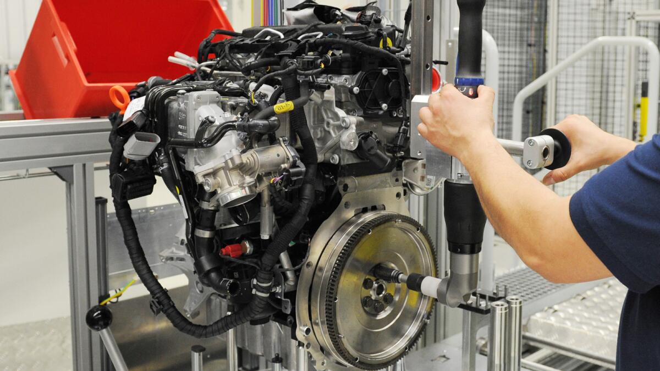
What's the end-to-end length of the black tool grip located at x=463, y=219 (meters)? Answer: approximately 0.10 meters
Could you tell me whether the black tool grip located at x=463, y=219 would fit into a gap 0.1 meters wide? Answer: yes
